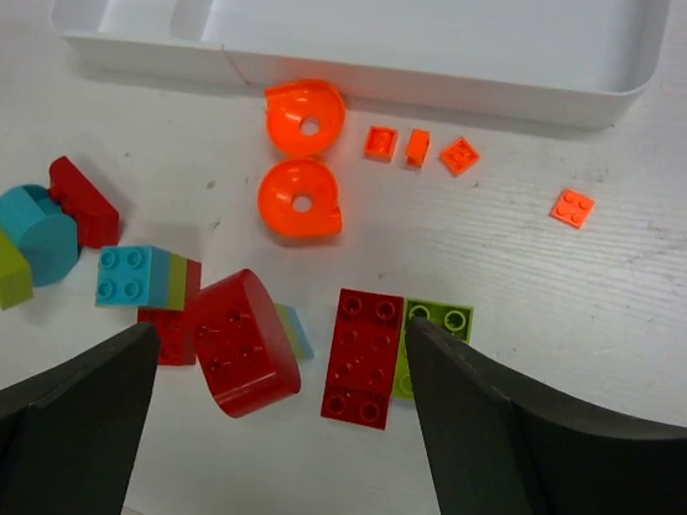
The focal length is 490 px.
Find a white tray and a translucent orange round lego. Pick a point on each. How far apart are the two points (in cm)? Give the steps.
White tray: at (541, 43), depth ≈ 27.0 cm
Translucent orange round lego: at (305, 115), depth ≈ 29.3 cm
Difference across the image ≈ 13.6 cm
Depth difference = 29.3 - 27.0 = 2.3 cm
Distance = √(difference across the image² + depth difference²) = √(13.6² + 2.3²) = 13.8 cm
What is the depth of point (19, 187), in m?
0.29
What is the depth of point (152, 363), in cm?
14.4
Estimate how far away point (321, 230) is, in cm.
27.3
